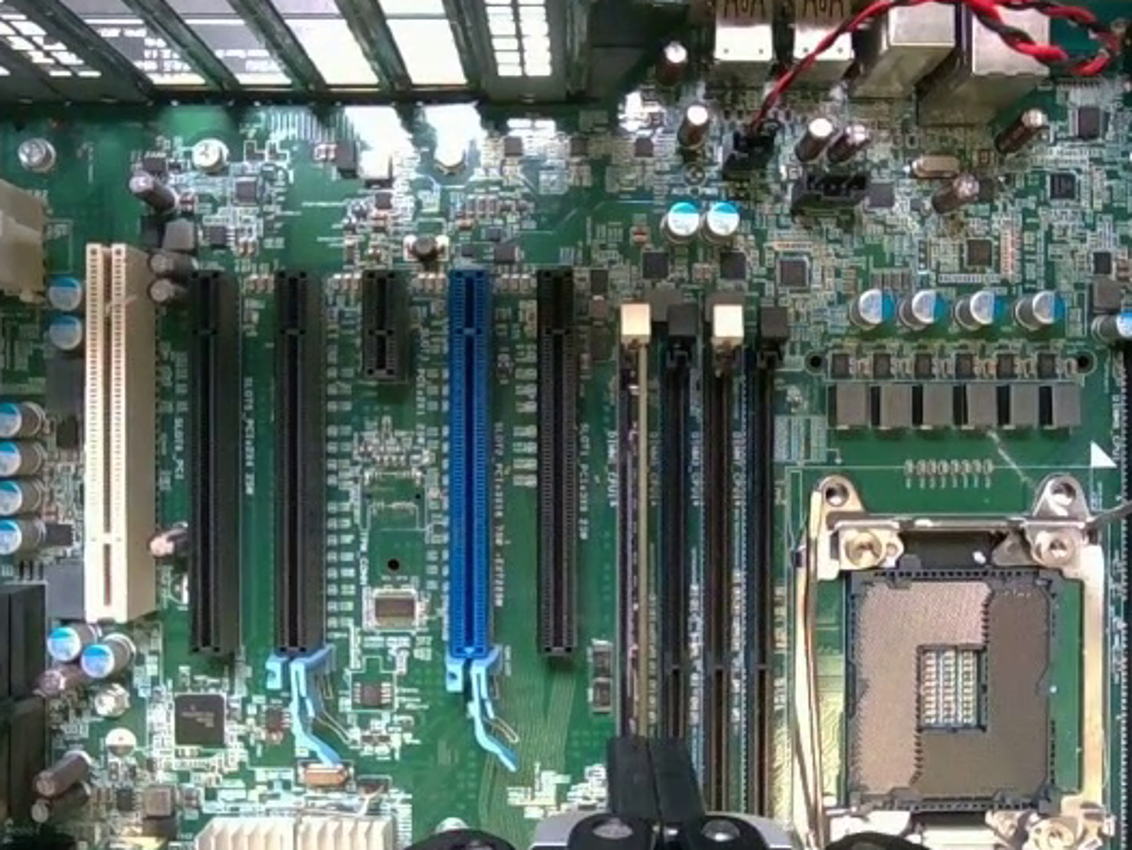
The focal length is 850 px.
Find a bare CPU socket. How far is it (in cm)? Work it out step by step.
Location: (949, 663)
Edge pixels: (950, 808), (954, 575)
Size in pixels = sqrt((954 - 950)^2 + (808 - 575)^2) = 233 px
True size ≈ 5.7 cm
Depth = focal length * true size / size in pixels = 850 * 5.7 / 233 = 20.8 cm
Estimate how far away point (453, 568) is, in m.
0.198
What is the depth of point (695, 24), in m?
0.199
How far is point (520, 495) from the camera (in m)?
0.206
